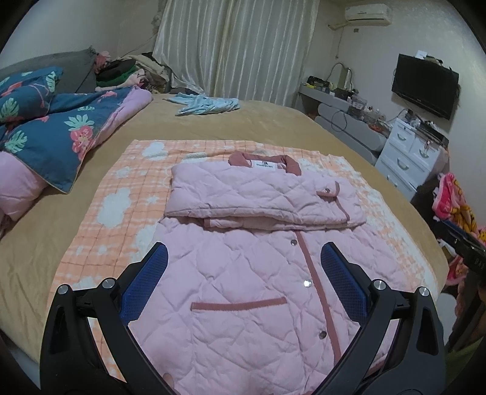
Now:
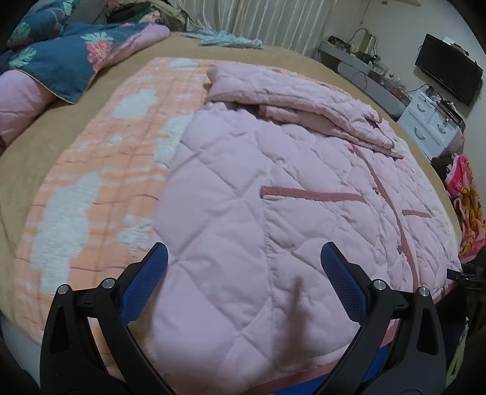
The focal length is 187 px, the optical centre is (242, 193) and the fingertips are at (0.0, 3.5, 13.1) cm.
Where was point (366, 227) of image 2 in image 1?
[273, 328]
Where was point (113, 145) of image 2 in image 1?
[100, 254]
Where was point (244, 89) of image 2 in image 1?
[190, 206]
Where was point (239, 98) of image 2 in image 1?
[187, 214]
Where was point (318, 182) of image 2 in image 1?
[239, 294]
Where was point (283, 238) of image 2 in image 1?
[202, 337]
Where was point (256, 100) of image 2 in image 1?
[200, 215]
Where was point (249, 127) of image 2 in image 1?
[193, 244]
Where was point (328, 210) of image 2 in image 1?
[239, 318]
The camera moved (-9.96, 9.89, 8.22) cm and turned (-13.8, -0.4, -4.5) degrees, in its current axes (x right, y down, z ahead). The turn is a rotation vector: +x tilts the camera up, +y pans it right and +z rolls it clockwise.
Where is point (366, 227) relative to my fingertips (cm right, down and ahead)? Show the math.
In image 1: (273, 328)
Lens distortion: too large to triangulate
Estimated depth ≈ 17.1 cm
Right of the camera ≈ 13.7 cm
Down from the camera ≈ 3.7 cm
Offset = (right, down, depth) - fingertips = (13.7, 3.7, 17.1) - (0.0, 3.5, 13.1) = (13.7, 0.2, 4.0) cm
Would the fingertips close on that exact spot? no
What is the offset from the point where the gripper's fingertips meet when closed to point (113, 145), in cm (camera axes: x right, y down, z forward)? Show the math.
In image 1: (100, 254)
Lens distortion: too large to triangulate
Estimated depth ≈ 21.6 cm
Right of the camera ≈ -18.6 cm
Down from the camera ≈ -7.0 cm
Offset = (right, down, depth) - fingertips = (-18.6, -7.0, 21.6) - (0.0, 3.5, 13.1) = (-18.6, -10.5, 8.5) cm
Would the fingertips close on that exact spot? no
